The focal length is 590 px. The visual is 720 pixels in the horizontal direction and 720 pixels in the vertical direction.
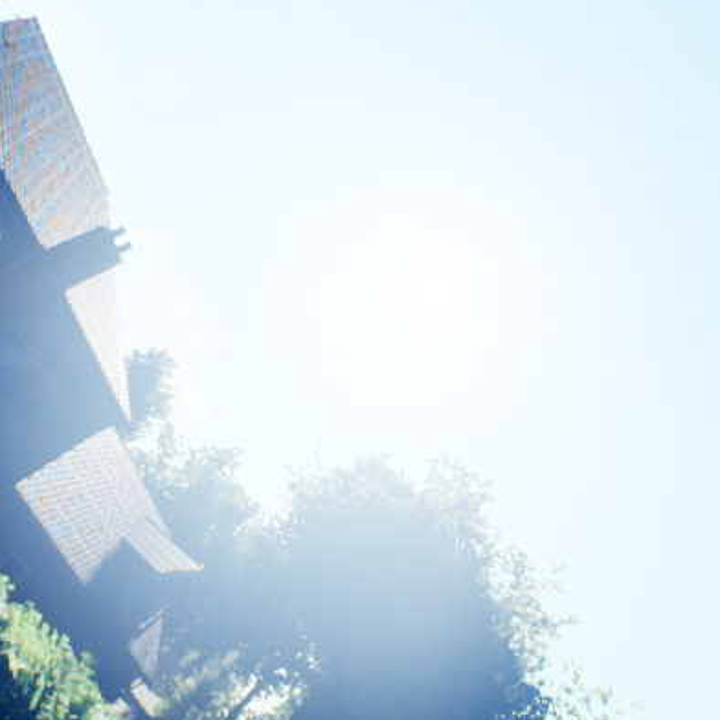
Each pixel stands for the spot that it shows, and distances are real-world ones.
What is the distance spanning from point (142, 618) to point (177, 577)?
6.68 feet

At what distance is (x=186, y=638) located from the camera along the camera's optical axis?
68180 millimetres

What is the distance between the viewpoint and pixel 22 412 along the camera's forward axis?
2541cm

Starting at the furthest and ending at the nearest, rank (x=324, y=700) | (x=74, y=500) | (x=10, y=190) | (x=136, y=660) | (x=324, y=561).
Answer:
(x=324, y=561)
(x=324, y=700)
(x=136, y=660)
(x=74, y=500)
(x=10, y=190)

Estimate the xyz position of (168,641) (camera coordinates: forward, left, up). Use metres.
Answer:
(74.41, 24.46, -36.03)

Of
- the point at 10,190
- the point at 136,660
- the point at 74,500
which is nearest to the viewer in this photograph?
the point at 10,190

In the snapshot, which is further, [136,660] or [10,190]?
[136,660]

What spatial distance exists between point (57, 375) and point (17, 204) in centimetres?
826

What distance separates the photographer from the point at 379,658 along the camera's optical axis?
44.8 m

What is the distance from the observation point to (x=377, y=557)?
4243 centimetres

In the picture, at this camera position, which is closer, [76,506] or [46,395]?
[76,506]

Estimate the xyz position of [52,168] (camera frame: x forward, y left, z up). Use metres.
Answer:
(16.75, 8.82, 5.49)

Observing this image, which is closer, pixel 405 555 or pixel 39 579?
pixel 39 579

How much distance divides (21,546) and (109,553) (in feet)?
13.7

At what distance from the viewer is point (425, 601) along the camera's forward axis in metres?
43.6

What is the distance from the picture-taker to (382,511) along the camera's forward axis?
4270 cm

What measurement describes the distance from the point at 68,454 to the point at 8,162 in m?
9.65

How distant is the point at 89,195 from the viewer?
19.2 m

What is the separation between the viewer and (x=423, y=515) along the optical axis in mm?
41216

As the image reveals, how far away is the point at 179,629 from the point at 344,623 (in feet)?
117

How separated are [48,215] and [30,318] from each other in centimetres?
284

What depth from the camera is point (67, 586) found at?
18499 mm

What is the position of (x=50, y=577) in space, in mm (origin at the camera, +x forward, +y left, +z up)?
(17981, 9558, -6744)
